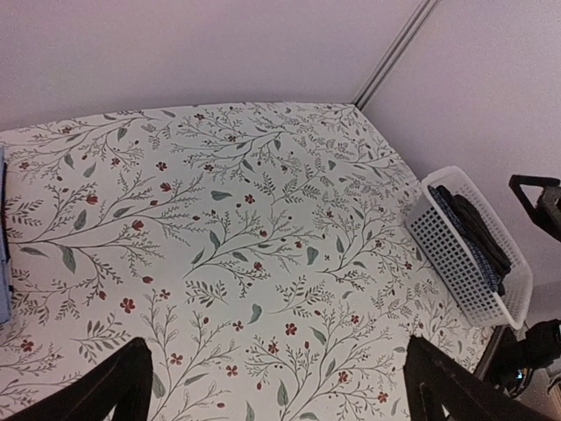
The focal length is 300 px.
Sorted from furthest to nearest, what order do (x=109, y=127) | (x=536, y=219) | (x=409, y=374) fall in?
(x=109, y=127)
(x=536, y=219)
(x=409, y=374)

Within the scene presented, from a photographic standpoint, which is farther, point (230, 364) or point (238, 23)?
point (238, 23)

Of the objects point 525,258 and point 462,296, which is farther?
point 525,258

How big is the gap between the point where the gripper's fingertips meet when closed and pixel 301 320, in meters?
0.29

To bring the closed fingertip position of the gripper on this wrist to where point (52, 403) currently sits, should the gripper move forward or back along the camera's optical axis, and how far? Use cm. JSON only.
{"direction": "back", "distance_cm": 4.6}

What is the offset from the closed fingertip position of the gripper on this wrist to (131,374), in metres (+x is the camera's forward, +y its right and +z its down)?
(-0.017, -0.047, 0.001)

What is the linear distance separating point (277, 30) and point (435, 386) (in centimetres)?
58.1

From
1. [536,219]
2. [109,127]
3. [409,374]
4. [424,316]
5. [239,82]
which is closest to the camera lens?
[409,374]

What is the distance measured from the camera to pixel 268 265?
0.40 m

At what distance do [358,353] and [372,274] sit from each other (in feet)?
0.46

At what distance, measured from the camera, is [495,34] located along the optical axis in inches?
19.86

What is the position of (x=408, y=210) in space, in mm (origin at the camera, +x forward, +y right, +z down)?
(616, 289, 8)

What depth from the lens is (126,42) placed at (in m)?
0.37

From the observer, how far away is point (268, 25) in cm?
48.2

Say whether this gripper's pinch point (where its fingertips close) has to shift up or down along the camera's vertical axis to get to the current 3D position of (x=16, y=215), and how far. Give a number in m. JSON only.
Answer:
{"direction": "up", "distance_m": 0.041}

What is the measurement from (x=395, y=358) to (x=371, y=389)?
6.9 cm

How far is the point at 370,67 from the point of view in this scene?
2.466ft

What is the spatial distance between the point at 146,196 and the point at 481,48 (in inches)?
31.20

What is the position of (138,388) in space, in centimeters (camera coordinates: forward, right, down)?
(8.1, -4.7, 6.2)

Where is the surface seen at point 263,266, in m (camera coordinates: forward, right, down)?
(0.392, -0.019, 0.079)

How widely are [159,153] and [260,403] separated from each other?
0.37 meters

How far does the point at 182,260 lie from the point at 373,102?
2.431 feet

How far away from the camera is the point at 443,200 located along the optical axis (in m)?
0.48

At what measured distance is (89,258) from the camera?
11.75 inches

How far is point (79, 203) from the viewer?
1.080 ft

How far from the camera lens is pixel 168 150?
44.2 centimetres
